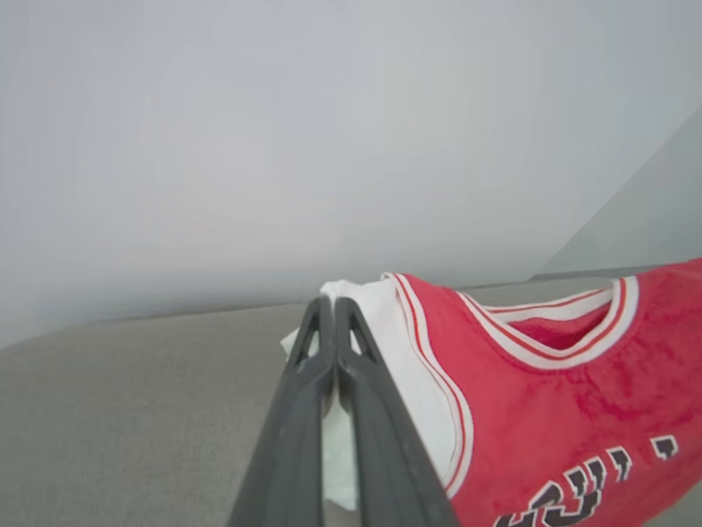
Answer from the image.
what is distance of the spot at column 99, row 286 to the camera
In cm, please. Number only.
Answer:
57.3
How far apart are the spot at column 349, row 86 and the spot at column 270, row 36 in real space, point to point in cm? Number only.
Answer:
9.0
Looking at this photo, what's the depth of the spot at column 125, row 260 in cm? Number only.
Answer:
53.6
